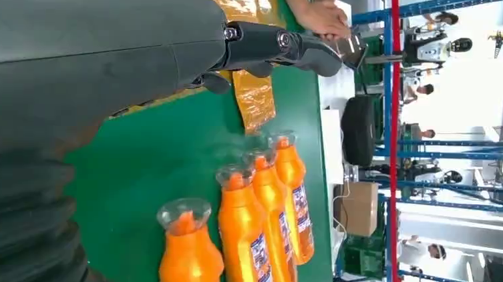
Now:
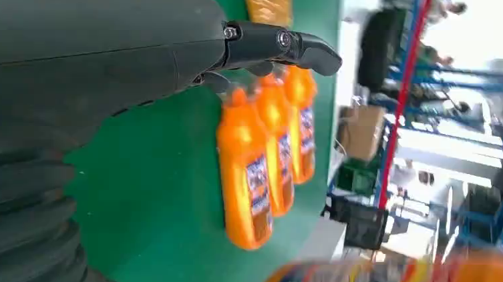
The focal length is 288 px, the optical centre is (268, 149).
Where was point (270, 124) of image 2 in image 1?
[267, 204]
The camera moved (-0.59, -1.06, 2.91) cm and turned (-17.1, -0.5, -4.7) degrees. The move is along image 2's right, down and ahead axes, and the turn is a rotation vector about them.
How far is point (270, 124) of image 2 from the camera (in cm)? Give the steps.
Match in image 1: (267, 204)
Lens distortion: small
Without the rotation = (267, 204) rotated by (17.1, 0.5, 4.7) degrees = (269, 117)
Parallax in y = 117 - 124 = -7 px, too small to triangulate
Depth ~ 44.6 cm
